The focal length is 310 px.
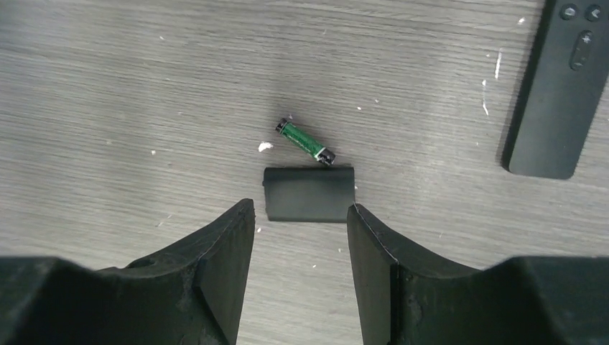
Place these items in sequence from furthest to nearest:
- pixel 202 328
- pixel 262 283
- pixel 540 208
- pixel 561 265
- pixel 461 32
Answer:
1. pixel 262 283
2. pixel 540 208
3. pixel 461 32
4. pixel 202 328
5. pixel 561 265

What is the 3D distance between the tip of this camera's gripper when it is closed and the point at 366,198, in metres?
0.079

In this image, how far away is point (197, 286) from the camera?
0.230 ft

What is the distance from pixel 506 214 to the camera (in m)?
0.207

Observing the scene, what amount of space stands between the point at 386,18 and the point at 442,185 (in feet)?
0.368

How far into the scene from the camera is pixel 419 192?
0.687 feet

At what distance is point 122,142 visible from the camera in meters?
0.225

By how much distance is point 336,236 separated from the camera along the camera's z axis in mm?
224

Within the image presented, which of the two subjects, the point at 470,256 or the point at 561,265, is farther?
the point at 470,256

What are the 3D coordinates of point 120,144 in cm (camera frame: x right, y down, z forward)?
(-13.6, -2.2, 22.5)

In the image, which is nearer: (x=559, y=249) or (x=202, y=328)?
(x=202, y=328)

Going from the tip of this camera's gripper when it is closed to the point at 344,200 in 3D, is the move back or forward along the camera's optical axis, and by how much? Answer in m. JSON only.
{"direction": "forward", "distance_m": 0.058}

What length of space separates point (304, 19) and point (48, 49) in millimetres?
180

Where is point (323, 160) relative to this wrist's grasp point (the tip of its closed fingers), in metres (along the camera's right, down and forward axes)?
(0.014, -0.025, 0.053)

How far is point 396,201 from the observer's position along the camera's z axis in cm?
21.3

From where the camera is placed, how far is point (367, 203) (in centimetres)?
21.6

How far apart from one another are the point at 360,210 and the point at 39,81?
24.6 cm

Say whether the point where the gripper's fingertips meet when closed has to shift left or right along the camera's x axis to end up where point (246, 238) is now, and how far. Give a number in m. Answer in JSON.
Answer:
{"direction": "left", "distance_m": 0.021}

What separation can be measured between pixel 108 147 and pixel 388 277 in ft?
0.754

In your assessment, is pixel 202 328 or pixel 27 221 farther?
pixel 27 221

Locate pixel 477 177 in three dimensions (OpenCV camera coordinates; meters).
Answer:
(0.112, 0.003, 0.203)

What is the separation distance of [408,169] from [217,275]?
6.09 inches

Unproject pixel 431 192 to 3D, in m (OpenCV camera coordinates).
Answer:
(0.084, 0.013, 0.208)

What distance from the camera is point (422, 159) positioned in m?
0.204

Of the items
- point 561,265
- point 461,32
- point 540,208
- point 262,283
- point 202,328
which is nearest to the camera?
point 561,265

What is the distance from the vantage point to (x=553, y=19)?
0.166 meters
